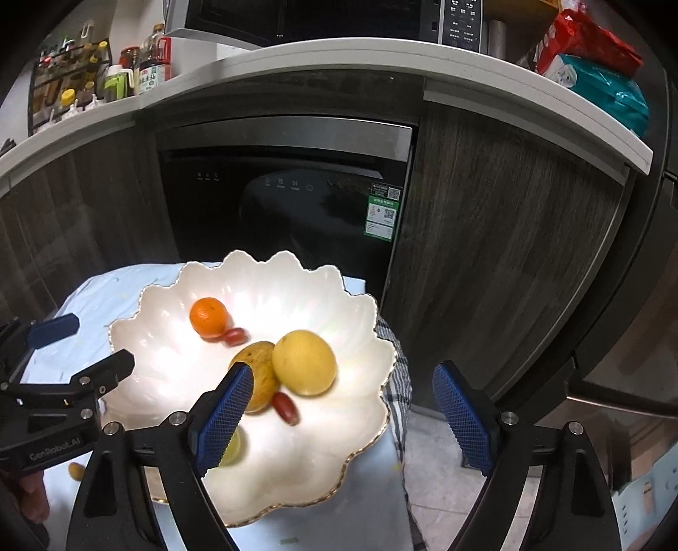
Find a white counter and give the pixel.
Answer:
[339,64]

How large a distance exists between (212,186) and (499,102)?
518 mm

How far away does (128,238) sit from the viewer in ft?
1.63

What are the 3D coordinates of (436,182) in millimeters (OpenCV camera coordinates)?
(124, -146, 307)

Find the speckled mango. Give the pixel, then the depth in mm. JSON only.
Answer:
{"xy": [260, 375], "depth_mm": 208}

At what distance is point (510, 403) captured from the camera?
45.0 cm

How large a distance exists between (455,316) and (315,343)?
0.971ft

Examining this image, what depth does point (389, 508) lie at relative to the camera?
0.500 feet

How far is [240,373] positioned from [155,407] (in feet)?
0.61

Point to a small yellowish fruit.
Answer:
(76, 470)

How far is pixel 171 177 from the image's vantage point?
483 mm

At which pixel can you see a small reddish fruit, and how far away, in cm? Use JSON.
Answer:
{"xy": [235, 335], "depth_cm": 26.6}

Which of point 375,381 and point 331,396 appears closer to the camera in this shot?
point 375,381

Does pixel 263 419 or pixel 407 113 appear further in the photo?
pixel 407 113

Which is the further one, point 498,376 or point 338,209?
point 498,376

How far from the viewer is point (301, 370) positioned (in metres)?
0.21

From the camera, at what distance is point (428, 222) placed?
1.138 ft

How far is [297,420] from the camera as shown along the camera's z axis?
20.5cm

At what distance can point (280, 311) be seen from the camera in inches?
11.69

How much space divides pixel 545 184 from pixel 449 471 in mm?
717

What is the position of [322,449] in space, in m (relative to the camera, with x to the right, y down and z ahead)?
(-0.016, 0.126, 0.181)
